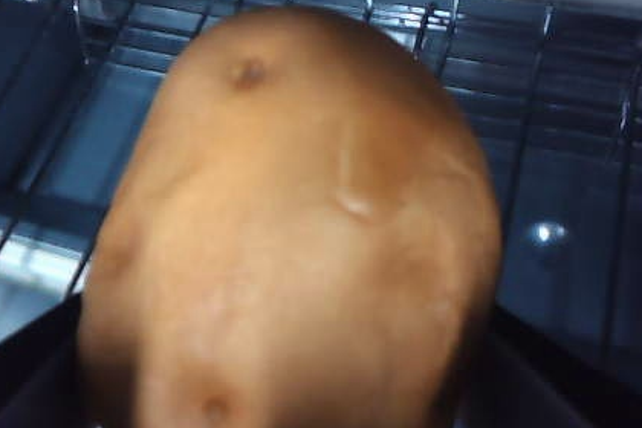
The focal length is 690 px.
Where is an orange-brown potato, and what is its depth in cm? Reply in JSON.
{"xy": [297, 262], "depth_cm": 7.9}
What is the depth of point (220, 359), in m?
0.078
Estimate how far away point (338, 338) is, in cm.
7.9
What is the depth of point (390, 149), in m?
0.085
